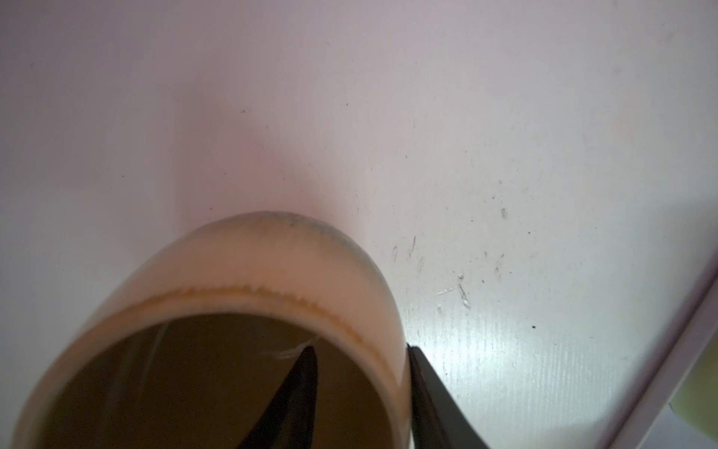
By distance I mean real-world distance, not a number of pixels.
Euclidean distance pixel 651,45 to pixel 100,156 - 300 mm
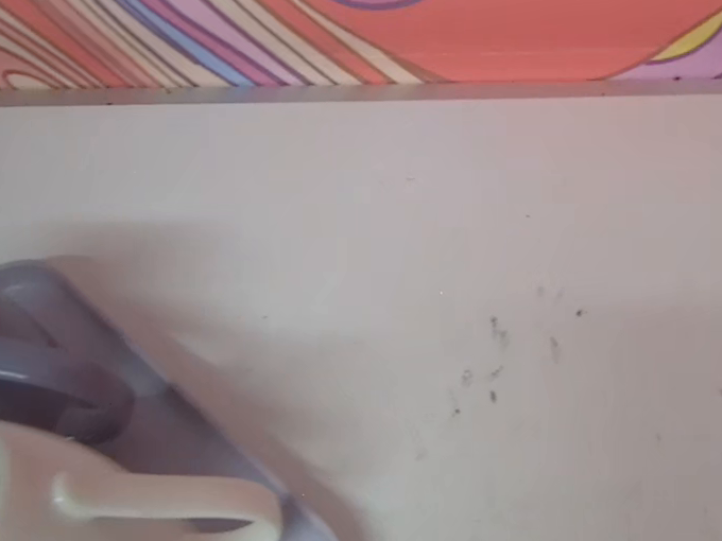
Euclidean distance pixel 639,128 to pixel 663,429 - 170 mm
